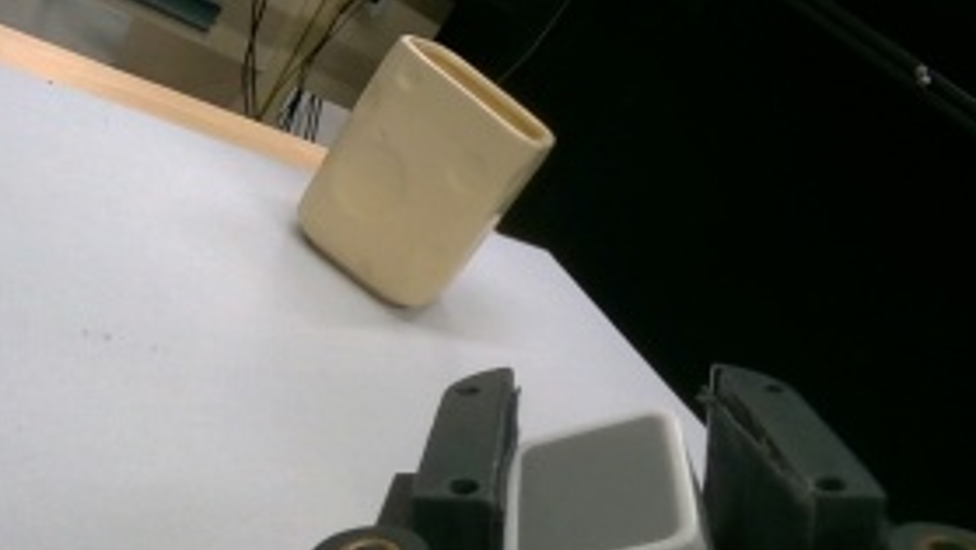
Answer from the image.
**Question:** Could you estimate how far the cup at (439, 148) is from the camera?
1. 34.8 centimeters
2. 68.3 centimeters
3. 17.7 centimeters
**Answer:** 1

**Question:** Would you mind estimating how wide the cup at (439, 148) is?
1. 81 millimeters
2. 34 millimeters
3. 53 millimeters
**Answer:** 1

